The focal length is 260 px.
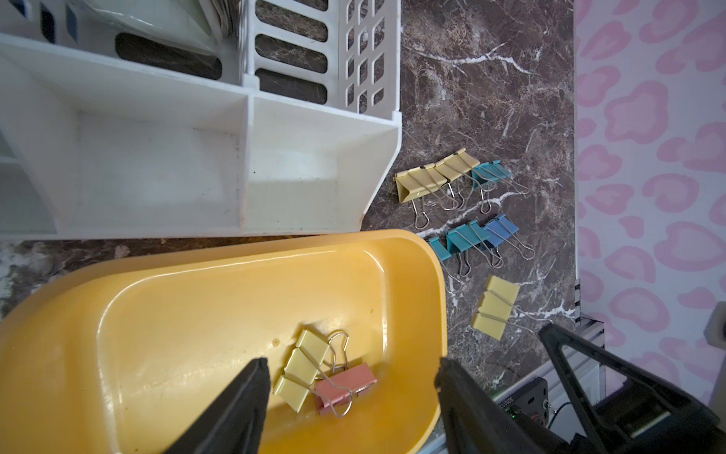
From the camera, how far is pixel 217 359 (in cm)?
18.1

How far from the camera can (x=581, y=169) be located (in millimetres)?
510

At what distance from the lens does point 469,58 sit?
305 millimetres

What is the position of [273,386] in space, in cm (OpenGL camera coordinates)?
(-7.1, -11.9, -20.3)

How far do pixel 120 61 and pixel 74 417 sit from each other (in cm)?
17.9

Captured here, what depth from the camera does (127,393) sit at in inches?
6.15

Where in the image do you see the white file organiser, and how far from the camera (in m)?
(152,156), 0.143 m

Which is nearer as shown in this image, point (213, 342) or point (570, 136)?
point (213, 342)

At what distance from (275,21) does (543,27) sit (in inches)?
15.32

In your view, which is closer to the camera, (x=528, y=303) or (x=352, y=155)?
(x=352, y=155)

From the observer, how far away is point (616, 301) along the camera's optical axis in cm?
49.8

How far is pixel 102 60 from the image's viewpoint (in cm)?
8.7

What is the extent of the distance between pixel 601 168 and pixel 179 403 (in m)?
0.678

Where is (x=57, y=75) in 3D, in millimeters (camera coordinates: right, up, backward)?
(-116, 54, -93)

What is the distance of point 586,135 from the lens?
19.59 inches

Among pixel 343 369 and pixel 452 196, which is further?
pixel 452 196

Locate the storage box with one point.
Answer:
(172, 336)

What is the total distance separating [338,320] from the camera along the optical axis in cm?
22.9

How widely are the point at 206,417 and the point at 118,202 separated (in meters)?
0.131
